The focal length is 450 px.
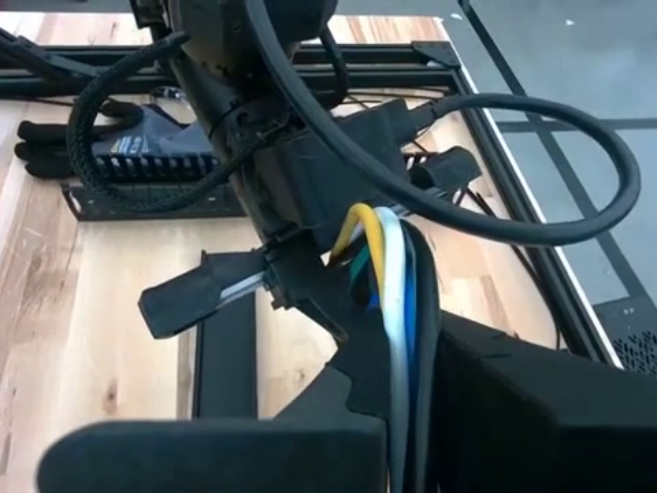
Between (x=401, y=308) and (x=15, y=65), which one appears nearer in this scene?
(x=401, y=308)

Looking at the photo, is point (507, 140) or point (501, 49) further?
point (501, 49)

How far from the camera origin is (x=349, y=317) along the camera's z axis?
218 mm

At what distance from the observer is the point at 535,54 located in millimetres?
2305

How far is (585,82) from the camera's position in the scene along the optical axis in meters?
2.19

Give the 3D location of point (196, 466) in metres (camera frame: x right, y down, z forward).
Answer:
(-0.011, 0.018, 0.036)

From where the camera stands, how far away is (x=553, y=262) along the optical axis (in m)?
0.44

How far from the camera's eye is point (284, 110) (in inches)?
8.58

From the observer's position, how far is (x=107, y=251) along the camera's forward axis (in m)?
0.44

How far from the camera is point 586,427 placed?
0.03m

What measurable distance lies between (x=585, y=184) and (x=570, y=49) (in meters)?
1.05

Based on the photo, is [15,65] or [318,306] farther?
[15,65]

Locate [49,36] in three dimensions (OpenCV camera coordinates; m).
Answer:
(-0.377, -0.285, 0.616)

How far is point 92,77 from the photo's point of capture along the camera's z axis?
544mm

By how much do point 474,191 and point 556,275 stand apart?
0.14 m

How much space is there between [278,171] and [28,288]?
34.2 centimetres

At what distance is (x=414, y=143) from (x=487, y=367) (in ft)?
1.72

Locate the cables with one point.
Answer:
(388, 267)
